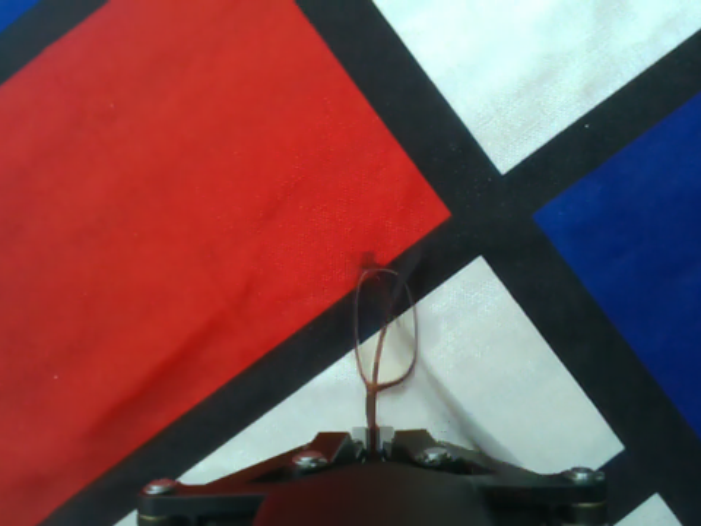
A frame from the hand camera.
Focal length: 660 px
[request] Locate the cloth and estimate the distance from the camera (cm).
[reply] (132, 263), 29.4 centimetres
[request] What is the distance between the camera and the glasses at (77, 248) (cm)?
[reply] Not in frame.
[request] Compute the depth of the spot at (218, 276) in camera coordinates. [cm]
[reply] 28.9
